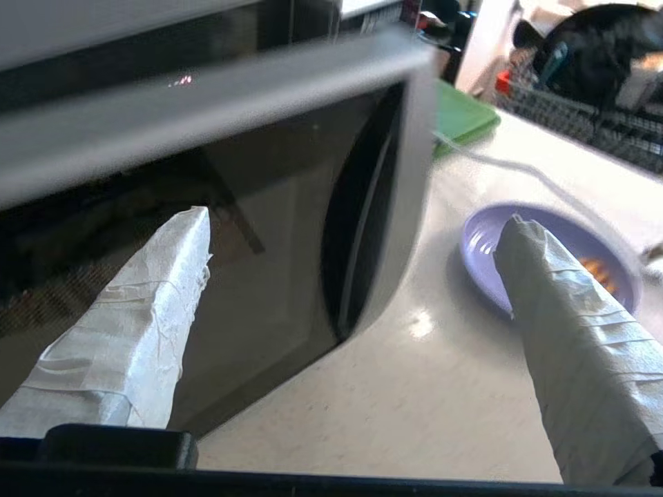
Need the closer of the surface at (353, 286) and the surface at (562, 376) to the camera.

The surface at (562, 376), I think.

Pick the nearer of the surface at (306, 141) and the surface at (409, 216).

It looks like the surface at (306, 141) is nearer.

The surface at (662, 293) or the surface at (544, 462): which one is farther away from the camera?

The surface at (662, 293), it's more distant.

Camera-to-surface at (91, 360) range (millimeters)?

About 75 mm.

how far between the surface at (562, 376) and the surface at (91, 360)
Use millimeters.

It comes to 92 mm.

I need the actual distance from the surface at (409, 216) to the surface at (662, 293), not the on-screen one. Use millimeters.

That's roughly 441 mm.

